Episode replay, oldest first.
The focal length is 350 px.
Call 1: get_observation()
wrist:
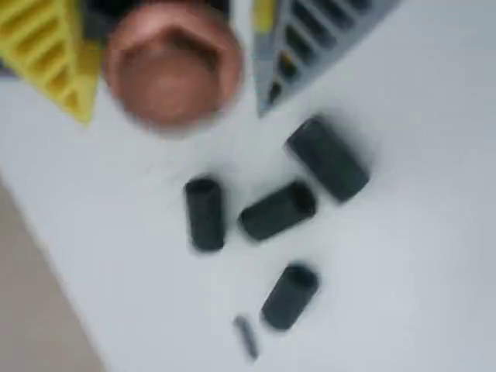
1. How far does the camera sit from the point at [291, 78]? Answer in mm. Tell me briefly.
Estimated at 93 mm.
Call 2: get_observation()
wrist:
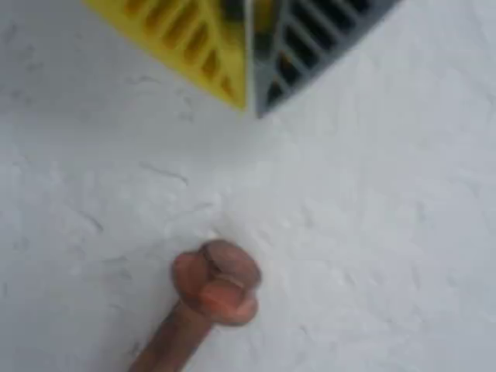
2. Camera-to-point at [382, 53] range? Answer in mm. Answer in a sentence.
The depth is 136 mm.
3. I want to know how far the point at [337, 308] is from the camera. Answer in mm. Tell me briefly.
About 142 mm from the camera.
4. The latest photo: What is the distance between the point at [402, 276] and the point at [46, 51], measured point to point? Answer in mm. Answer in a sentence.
It comes to 164 mm.
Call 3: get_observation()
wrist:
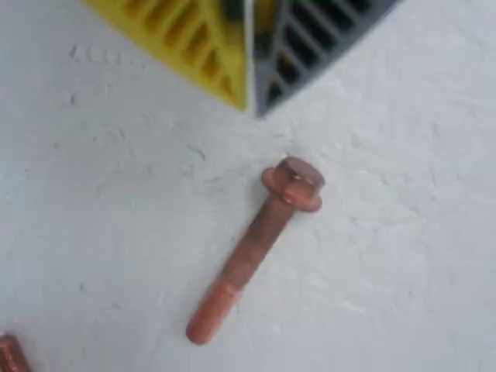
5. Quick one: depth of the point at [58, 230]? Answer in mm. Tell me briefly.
About 193 mm.
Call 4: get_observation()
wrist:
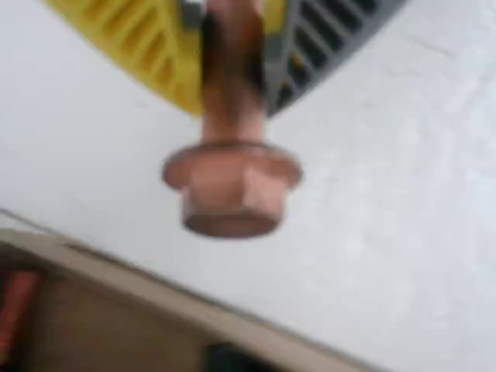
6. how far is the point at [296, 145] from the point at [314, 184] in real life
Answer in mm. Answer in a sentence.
It's about 25 mm.
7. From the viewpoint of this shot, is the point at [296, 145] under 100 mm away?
No.
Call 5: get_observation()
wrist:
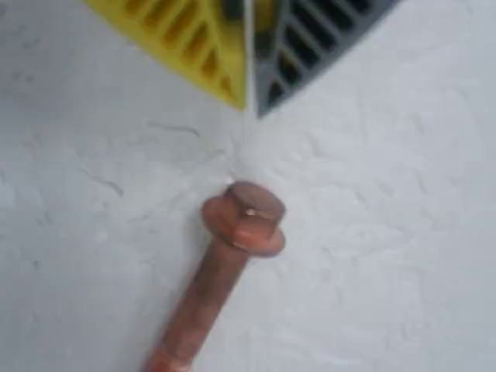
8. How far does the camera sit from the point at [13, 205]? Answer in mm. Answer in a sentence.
I'd estimate 156 mm.
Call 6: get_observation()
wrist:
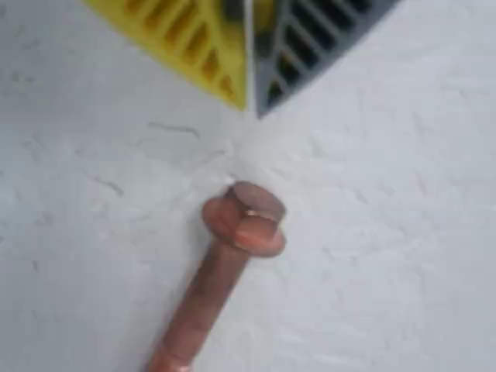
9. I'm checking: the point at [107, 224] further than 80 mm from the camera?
Yes.
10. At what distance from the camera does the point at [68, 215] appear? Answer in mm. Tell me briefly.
About 157 mm.
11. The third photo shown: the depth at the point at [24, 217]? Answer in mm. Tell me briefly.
Roughly 192 mm.
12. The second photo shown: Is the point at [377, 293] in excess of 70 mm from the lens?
Yes.
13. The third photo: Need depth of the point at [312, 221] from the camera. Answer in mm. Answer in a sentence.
The depth is 189 mm.
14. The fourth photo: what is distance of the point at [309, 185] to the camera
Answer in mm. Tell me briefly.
Around 208 mm.
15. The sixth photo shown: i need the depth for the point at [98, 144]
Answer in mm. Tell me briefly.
About 153 mm.
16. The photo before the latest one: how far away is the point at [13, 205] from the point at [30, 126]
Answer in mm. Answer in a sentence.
That's roughly 36 mm.
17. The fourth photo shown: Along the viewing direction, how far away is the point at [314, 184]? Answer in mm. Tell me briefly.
About 208 mm from the camera.
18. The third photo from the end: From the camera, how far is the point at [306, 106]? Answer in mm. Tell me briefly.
About 203 mm from the camera.
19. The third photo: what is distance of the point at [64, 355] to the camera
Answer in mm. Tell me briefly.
Approximately 190 mm.
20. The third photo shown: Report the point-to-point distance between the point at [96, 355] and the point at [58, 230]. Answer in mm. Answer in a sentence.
It's about 71 mm.
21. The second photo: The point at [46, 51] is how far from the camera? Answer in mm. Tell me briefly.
Maybe 133 mm.
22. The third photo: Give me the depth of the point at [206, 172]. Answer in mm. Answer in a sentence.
That's 190 mm.
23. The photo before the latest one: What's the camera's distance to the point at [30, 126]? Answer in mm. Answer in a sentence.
I'd say 150 mm.
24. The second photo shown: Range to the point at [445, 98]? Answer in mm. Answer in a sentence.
The depth is 138 mm.
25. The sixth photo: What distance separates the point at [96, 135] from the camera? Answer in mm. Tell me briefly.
Somewhere near 152 mm.
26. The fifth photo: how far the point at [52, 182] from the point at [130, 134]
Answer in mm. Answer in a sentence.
The distance is about 40 mm.
